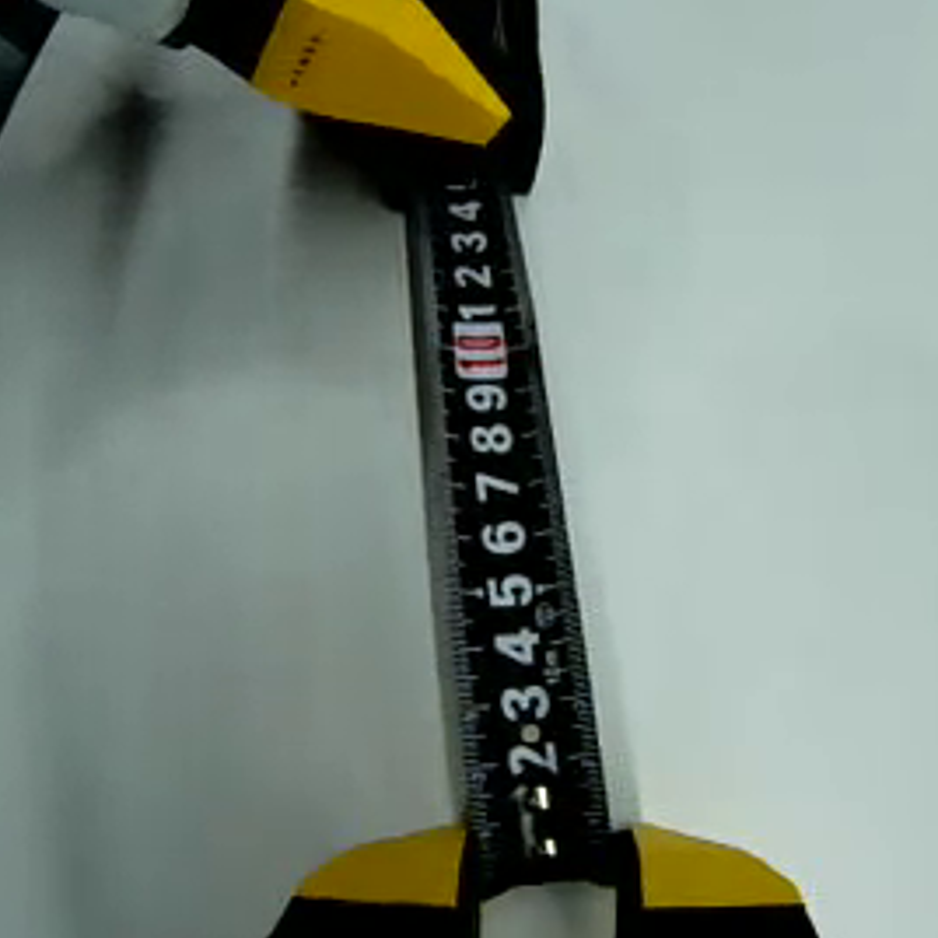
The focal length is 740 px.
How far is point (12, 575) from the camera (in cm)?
14.3
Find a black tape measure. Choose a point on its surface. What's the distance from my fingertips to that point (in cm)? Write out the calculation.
Where the fingertips would meet: pixel (571, 798), depth: about 12.5 cm
Black tape measure: pixel (537, 820), depth: about 10.4 cm
Ahead = object depth - fingertip depth = 10.4 - 12.5 = -2.1 cm
Right of the fingertips: about -0.6 cm
Down from the fingertips: about -0.7 cm
Distance = sqrt(ahead^2 + right^2 + down^2) = sqrt((-2.1)^2 + (-0.6)^2 + (-0.7)^2) = 2.3 cm
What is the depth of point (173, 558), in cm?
14.4
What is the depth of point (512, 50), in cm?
14.7
